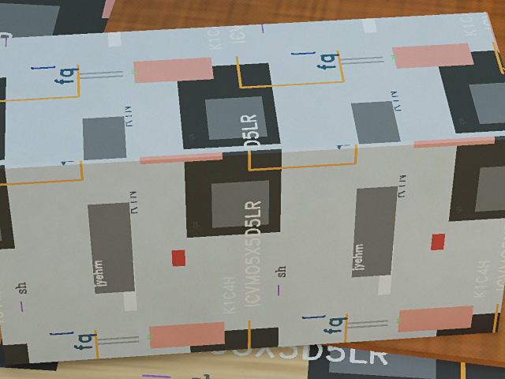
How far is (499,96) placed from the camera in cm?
56.8

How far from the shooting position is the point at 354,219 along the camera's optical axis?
0.573 metres

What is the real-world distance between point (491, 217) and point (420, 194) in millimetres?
27

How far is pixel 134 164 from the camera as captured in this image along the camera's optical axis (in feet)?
1.797

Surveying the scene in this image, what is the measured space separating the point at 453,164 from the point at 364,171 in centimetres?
2.8

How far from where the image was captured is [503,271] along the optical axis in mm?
596

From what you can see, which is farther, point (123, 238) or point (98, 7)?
point (98, 7)

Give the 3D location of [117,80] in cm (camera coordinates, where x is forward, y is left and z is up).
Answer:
(57.3, 4.4, 3.5)

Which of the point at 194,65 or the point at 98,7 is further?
the point at 98,7

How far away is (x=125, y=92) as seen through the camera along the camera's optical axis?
569mm

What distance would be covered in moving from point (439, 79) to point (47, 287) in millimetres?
144

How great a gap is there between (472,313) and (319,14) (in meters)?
0.187

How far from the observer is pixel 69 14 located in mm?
752

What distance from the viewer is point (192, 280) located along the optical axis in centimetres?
58.5

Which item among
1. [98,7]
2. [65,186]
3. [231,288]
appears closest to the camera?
[65,186]

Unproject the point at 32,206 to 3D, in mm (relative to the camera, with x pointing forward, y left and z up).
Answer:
(556, 69, -5)

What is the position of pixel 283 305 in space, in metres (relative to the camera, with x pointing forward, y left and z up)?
(0.598, -0.010, -0.039)

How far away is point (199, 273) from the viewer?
58.3cm

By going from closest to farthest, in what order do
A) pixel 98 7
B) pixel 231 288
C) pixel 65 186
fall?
pixel 65 186 → pixel 231 288 → pixel 98 7

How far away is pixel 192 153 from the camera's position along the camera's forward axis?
1.798 ft

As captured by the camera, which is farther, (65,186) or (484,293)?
(484,293)

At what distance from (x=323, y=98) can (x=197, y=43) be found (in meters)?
0.049

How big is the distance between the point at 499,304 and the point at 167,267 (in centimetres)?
11.6
